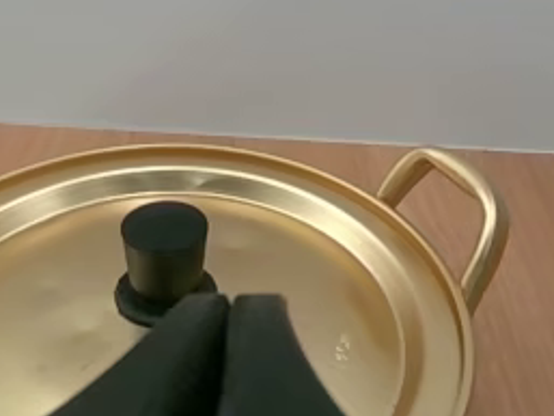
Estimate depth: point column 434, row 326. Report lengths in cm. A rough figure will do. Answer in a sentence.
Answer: Its depth is about 23 cm.
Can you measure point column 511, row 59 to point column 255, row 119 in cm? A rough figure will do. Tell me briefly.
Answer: About 14 cm, straight-line.
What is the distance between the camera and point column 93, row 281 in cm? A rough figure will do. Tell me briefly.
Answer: Close to 25 cm.
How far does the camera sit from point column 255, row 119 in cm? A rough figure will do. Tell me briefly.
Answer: Estimated at 44 cm.
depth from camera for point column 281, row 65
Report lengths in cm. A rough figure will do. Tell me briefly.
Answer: 42 cm or so.
